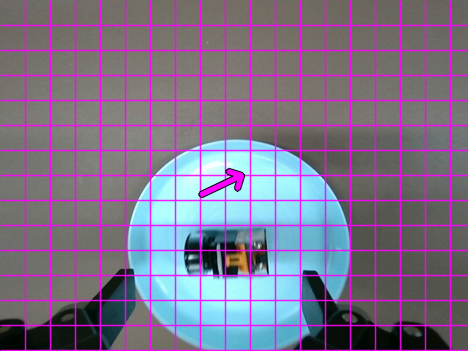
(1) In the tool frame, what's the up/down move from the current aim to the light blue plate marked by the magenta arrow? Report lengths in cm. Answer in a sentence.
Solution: For the arm to point straight at the light blue plate marked by the magenta arrow, its up/down shift in the gripper's own frame is 5.8 cm up.
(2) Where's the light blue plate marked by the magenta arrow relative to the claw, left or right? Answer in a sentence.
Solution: The light blue plate marked by the magenta arrow is positioned to the gripper's right.
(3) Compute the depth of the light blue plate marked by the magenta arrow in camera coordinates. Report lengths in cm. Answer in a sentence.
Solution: The distance from the camera to the light blue plate marked by the magenta arrow is 23.9 cm.
